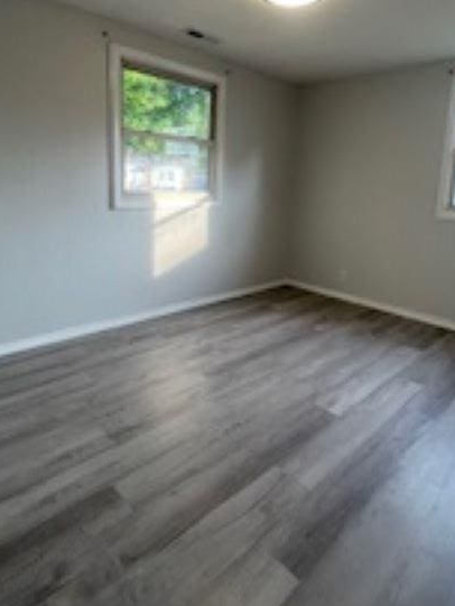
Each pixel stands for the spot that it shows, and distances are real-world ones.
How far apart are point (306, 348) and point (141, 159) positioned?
2094 millimetres

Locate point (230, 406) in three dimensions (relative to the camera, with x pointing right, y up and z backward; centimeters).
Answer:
(2, -57, -244)

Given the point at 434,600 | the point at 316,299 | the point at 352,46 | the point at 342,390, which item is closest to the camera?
the point at 434,600

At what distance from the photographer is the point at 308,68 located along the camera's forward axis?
12.6 ft

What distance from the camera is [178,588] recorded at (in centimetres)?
144

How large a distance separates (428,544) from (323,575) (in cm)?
44

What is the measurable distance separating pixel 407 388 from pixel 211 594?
178cm

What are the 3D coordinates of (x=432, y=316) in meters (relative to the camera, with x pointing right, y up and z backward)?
(1.95, -0.09, -3.91)

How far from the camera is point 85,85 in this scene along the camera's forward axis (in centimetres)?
282

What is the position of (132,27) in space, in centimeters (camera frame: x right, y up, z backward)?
(-76, 222, -293)

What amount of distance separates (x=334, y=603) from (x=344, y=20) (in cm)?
325

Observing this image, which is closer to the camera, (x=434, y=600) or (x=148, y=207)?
(x=434, y=600)

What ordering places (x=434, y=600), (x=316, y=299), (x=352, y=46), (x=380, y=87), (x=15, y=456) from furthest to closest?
(x=316, y=299)
(x=380, y=87)
(x=352, y=46)
(x=15, y=456)
(x=434, y=600)

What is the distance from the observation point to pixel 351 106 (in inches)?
160

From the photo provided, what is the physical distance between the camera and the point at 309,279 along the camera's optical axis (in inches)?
195

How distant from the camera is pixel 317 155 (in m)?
4.51

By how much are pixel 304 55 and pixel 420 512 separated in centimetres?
355

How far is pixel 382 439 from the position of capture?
2186 mm

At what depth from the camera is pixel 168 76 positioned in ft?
11.0

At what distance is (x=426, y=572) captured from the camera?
5.01 ft

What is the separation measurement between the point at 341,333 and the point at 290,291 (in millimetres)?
1355

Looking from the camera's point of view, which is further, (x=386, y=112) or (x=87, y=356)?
(x=386, y=112)

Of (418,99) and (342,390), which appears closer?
(342,390)
